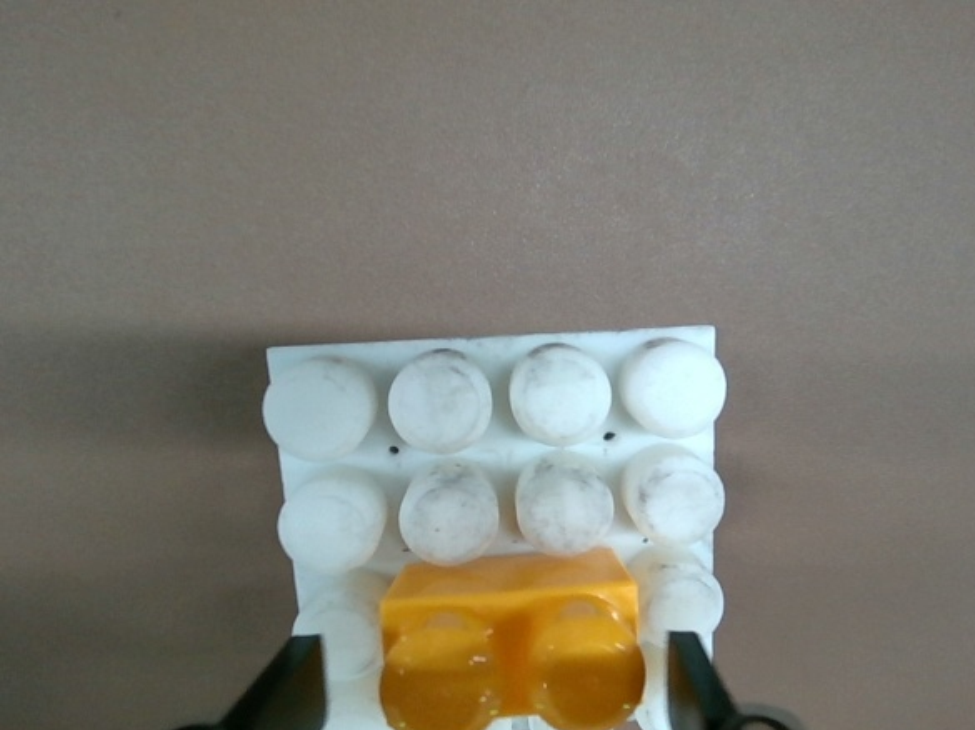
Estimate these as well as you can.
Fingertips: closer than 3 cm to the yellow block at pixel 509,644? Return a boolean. true
